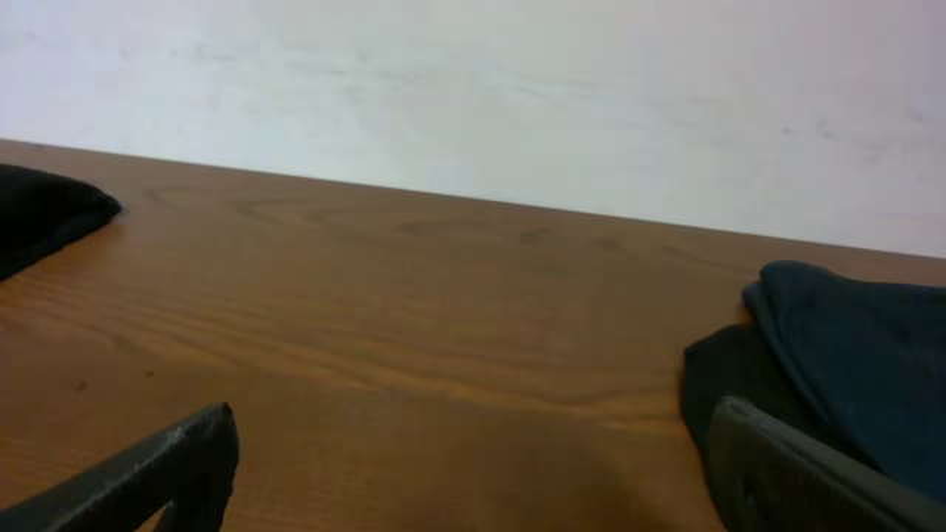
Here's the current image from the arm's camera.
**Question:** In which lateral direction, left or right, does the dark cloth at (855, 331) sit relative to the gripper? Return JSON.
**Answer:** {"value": "right"}

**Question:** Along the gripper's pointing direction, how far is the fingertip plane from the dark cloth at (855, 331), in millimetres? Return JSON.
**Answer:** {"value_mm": 227}

